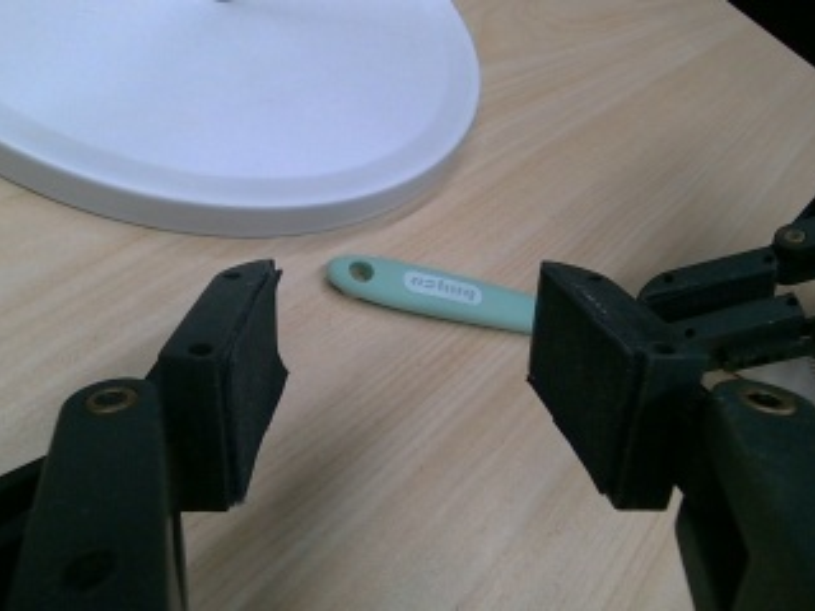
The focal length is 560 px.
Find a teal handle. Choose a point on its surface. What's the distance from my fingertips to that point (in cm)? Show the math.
Where the fingertips would meet: at (421, 315), depth: about 11.2 cm
Teal handle: at (406, 286), depth: about 15.6 cm
Ahead = object depth - fingertip depth = 15.6 - 11.2 = 4.4 cm
Right of the fingertips: about 0.0 cm
Down from the fingertips: about -0.7 cm
Distance = sqrt(ahead^2 + right^2 + down^2) = sqrt(4.4^2 + 0.0^2 + (-0.7)^2) = 4.5 cm
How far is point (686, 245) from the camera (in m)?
0.227
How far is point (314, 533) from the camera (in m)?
0.122
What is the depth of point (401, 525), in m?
0.129
